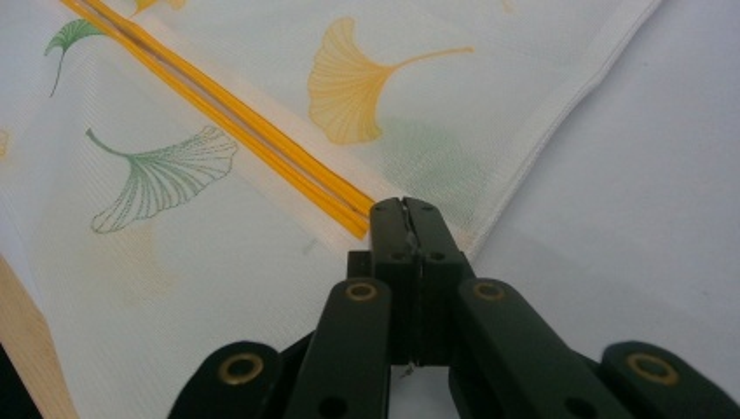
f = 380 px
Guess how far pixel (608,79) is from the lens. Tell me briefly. I'd estimate 11.6 cm.
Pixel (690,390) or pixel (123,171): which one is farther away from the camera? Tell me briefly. The more distant is pixel (123,171).
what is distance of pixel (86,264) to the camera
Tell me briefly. It's 14.3 cm away.
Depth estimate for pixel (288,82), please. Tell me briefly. The depth is 14.9 cm.
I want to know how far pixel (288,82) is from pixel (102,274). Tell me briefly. Close to 9.9 cm.
